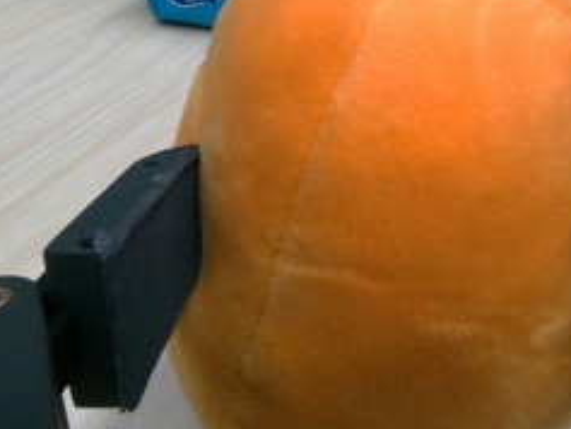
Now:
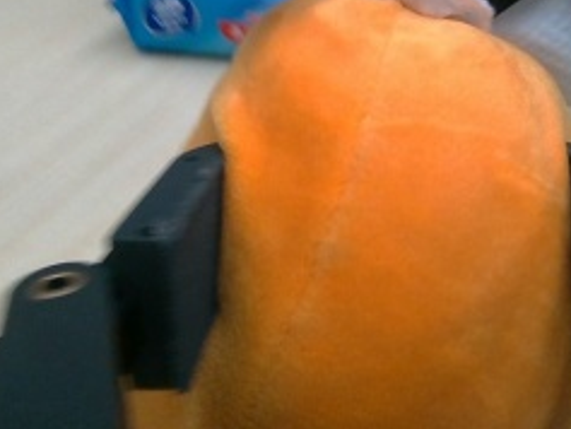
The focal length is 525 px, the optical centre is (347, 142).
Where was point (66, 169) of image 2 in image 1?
[81, 138]
